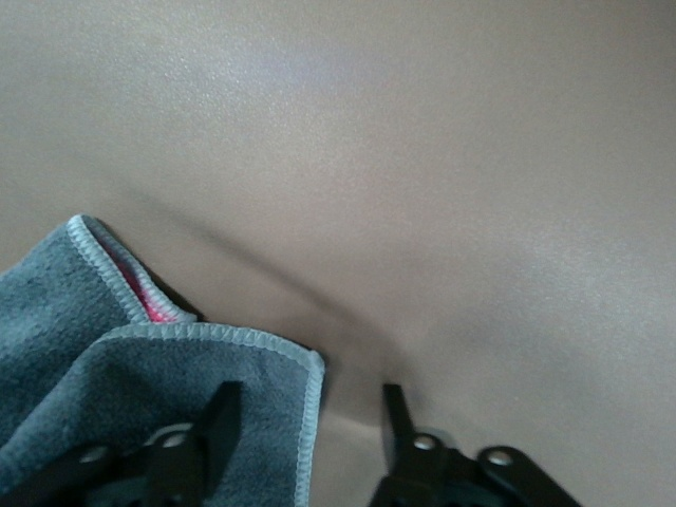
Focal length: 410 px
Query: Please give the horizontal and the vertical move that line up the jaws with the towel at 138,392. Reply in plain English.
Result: The alignment correction needed for the towel at 138,392 in the gripper's own frame is 55 mm left and 19 mm up.
